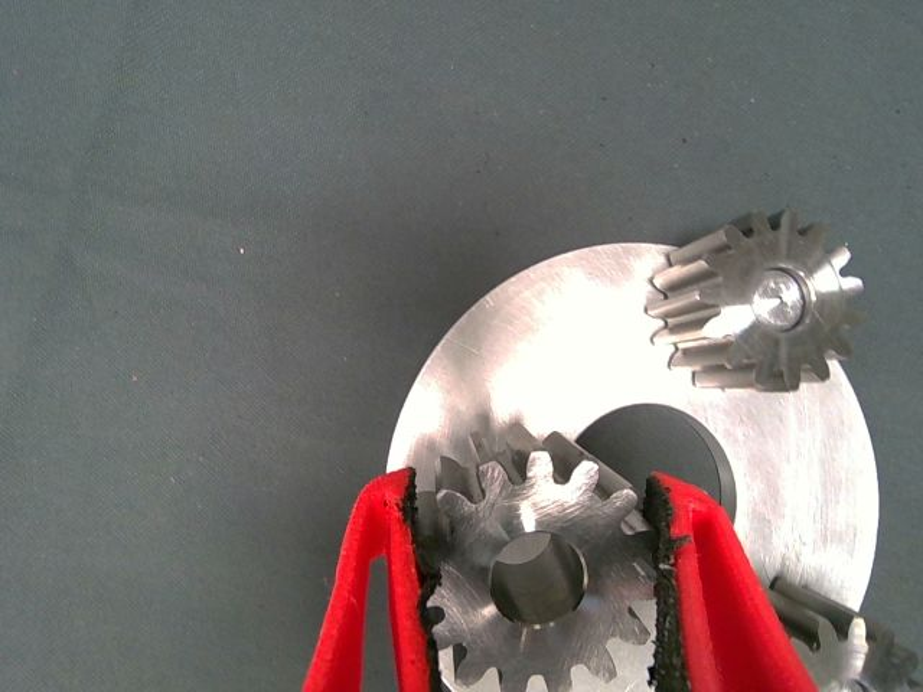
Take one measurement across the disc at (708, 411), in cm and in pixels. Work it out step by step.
Physical size ≈ 12.1 cm
Endpoints: (447, 334), (874, 460)
Apparent size = √((874 − 447)² + (460 − 334)²) = 445 px
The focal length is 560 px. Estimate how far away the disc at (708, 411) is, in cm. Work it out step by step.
Distance = focal length × physical size ÷ apparent size = 560 × 12.1 ÷ 445 = 15.2 cm
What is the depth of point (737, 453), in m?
0.148
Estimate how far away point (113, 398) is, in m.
0.133
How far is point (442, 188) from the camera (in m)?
0.148
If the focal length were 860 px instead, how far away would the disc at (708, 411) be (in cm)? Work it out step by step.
Distance = focal length × physical size ÷ apparent size = 860 × 12.1 ÷ 445 = 23.4 cm
